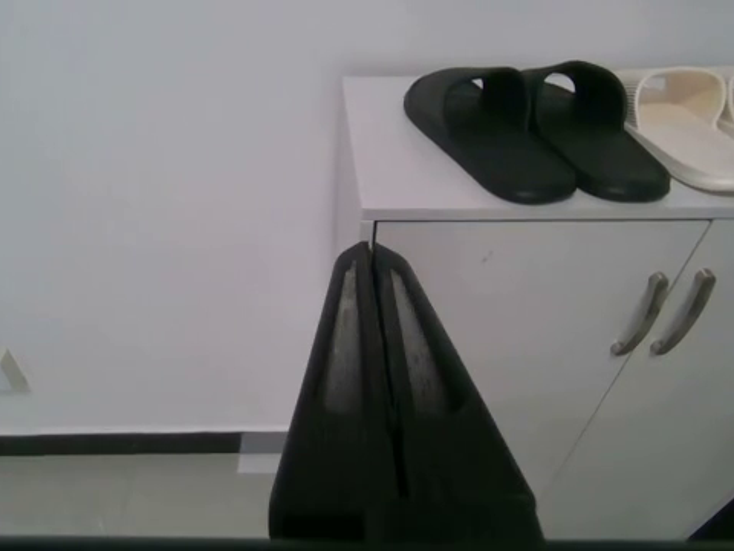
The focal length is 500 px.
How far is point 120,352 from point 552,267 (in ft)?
1.907

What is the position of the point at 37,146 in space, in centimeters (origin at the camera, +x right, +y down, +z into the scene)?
(-33.4, -13.1, 47.5)

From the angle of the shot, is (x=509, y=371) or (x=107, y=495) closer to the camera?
(x=509, y=371)

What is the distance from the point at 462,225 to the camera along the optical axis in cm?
29.6

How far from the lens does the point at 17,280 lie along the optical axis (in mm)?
569

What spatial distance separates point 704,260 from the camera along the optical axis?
34.5 cm

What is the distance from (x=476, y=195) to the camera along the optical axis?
0.990 ft

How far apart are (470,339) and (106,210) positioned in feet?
1.362

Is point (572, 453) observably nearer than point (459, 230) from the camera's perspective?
No

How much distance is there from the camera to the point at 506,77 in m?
0.355

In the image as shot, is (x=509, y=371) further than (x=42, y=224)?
No

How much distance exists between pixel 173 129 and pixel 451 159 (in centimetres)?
30.0

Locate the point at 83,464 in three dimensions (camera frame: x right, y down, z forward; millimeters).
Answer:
(-473, 315, 783)

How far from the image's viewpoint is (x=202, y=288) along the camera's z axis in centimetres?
60.9

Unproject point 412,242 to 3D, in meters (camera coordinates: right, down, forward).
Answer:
(0.026, -0.019, 0.297)

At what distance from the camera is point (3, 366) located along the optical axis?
0.635 metres

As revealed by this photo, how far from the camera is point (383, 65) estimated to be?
478mm

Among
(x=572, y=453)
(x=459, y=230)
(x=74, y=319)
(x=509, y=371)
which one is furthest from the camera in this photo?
(x=74, y=319)

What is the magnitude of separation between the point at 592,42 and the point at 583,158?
0.785 ft

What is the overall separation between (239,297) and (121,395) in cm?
27.6

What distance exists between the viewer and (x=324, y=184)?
53.9cm

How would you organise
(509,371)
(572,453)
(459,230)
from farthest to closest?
(572,453) → (509,371) → (459,230)

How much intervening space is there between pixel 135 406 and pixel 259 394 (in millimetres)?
194
